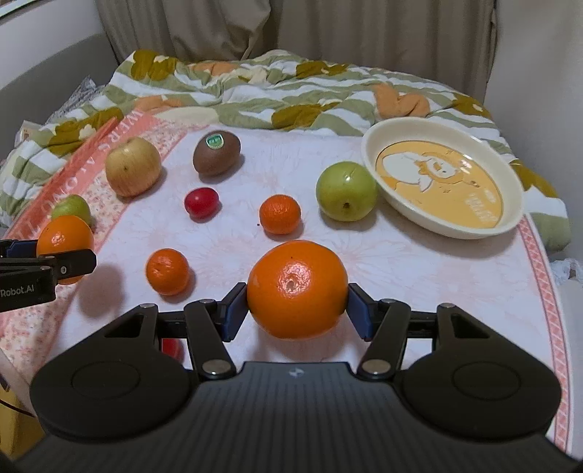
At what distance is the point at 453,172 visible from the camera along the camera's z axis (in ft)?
0.95

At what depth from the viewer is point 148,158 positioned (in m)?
0.27

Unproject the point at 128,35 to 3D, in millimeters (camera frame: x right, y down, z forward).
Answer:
(-987, -1123, 1090)

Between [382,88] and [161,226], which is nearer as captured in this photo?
[161,226]

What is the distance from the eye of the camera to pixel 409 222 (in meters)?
0.25

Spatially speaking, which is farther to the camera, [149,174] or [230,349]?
[149,174]

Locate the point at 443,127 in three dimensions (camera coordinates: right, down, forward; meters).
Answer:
(0.201, -0.131, 0.313)

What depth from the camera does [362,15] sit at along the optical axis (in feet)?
3.29

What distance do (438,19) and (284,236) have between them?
1.41 metres

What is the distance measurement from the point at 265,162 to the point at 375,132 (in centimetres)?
13.5

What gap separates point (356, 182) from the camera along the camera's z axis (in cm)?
22.1

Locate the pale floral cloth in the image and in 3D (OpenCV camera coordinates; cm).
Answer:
(419, 262), at (10.7, 3.3, 21.6)

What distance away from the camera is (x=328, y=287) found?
12.2 cm

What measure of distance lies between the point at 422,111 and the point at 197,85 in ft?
2.69

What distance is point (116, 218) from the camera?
0.867ft

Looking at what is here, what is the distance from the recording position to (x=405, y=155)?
0.31 m

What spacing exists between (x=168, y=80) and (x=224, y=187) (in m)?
0.90

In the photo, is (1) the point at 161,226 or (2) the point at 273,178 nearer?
(1) the point at 161,226
